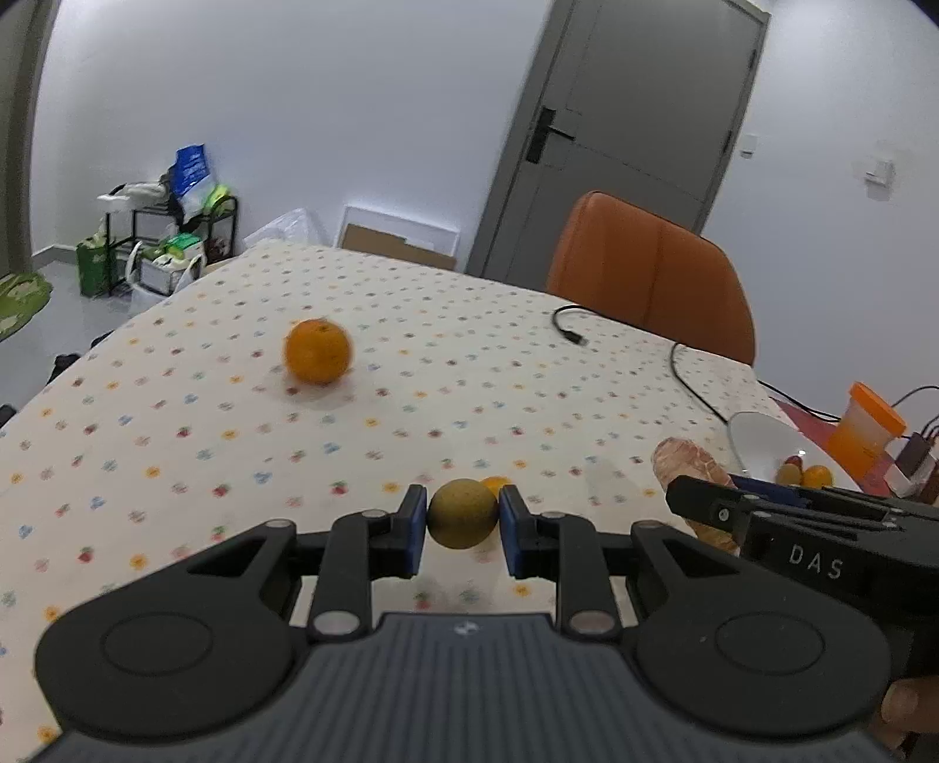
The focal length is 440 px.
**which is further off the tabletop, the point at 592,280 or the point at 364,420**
the point at 592,280

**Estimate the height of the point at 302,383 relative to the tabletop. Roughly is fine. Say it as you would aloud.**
zero centimetres

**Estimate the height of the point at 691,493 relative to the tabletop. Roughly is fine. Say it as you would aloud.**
six centimetres

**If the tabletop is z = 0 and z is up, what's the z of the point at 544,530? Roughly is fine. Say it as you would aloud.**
eight centimetres

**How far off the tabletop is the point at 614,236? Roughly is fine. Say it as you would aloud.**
nine centimetres

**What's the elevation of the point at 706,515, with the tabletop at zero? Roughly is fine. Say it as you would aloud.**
six centimetres

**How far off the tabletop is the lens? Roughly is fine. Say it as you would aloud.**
sixteen centimetres

